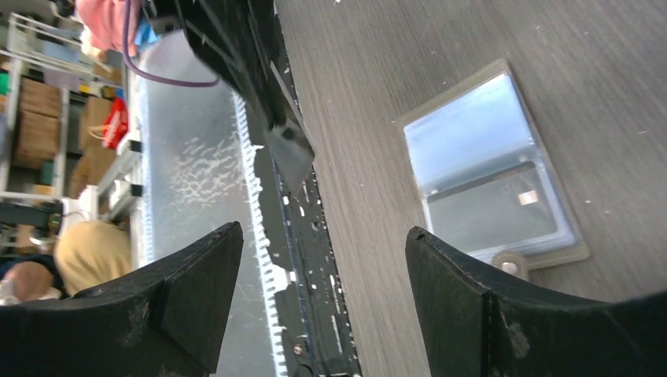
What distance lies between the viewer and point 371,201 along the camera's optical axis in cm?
34.3

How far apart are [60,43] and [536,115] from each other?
5.021 meters

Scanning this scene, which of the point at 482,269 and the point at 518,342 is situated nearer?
the point at 518,342

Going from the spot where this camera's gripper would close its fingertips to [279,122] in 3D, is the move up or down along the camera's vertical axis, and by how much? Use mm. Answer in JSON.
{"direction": "up", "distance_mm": 59}

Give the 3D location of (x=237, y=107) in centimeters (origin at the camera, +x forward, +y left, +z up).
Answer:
(53.1, 14.4, 13.3)

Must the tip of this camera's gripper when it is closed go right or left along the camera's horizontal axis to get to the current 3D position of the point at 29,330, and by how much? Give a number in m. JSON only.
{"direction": "left", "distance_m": 0.039}

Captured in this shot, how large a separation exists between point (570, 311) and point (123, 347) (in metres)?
0.078

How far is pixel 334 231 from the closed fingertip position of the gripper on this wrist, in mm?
223

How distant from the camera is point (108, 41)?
885 millimetres

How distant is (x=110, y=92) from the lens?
3864mm

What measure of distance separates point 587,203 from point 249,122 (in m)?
0.417

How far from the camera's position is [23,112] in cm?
337.4

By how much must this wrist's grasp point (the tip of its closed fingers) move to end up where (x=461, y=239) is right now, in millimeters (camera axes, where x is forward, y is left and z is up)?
(112, -105, -18)

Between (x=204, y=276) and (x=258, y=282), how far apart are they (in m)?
0.354

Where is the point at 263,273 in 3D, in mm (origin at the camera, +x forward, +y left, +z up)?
(438, 84, -104)

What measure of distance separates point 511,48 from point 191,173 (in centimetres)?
52.8

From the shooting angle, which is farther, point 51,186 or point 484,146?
point 51,186

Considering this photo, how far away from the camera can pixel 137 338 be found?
7.0cm

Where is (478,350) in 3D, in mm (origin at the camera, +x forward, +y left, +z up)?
(79, -35, -37)

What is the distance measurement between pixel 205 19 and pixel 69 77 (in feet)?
15.051

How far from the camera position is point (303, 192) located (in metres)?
0.413

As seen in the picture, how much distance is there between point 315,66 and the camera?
0.425 metres

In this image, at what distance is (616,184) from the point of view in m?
0.215

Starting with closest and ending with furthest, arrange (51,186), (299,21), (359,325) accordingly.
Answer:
(359,325), (299,21), (51,186)

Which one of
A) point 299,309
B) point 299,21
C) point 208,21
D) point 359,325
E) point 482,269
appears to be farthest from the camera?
point 299,21

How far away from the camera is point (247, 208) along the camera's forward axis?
1.578ft

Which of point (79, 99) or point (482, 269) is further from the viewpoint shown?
point (79, 99)
